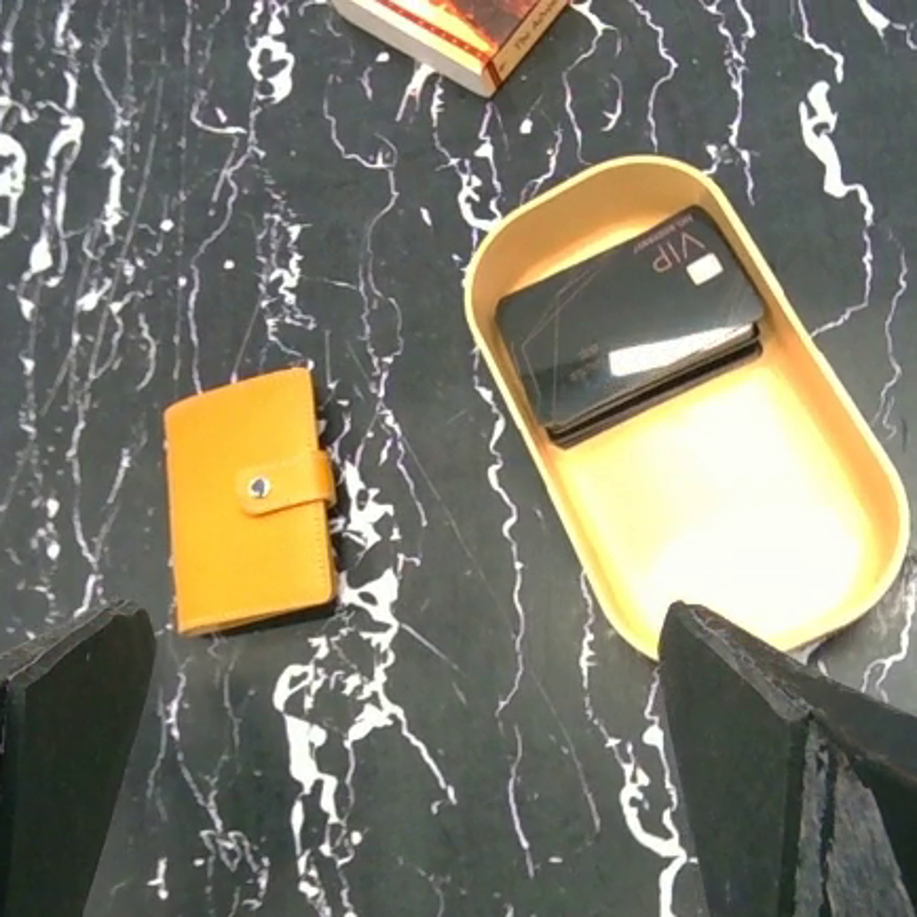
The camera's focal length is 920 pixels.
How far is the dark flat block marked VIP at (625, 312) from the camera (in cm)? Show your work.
Physical size: about 6.1 cm
Opposite edges: (596, 254), (666, 394)
Size in the image = sqrt((666 - 596)^2 + (394 - 254)^2) = 157 px
Depth = focal length * physical size / size in the image = 920 * 6.1 / 157 = 35.7 cm
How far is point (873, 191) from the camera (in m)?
0.35
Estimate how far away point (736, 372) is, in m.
0.35
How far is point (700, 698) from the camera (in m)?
0.13
